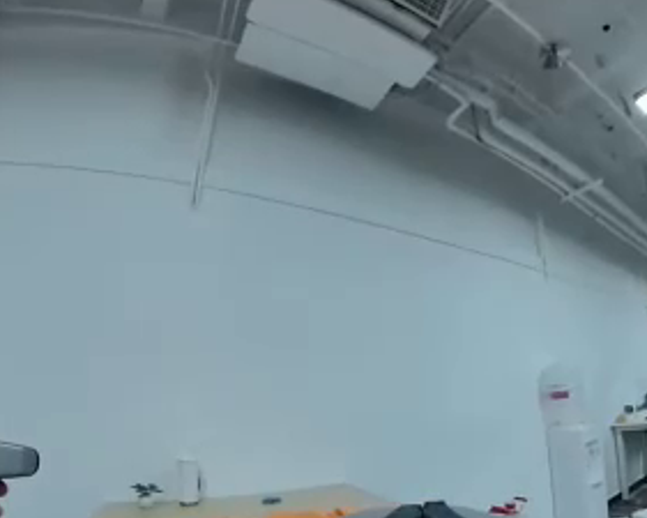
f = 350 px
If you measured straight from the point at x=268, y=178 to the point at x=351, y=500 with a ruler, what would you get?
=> ~159.4 centimeters
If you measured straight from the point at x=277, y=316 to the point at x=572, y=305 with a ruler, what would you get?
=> ~262.4 centimeters
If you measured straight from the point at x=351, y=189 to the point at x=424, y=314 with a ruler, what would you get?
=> ~85.8 centimeters
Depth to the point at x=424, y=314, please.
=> The point at x=424, y=314 sits about 193.7 centimeters away.
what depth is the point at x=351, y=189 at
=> Depth: 212.1 centimeters.
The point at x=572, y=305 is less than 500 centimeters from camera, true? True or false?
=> true
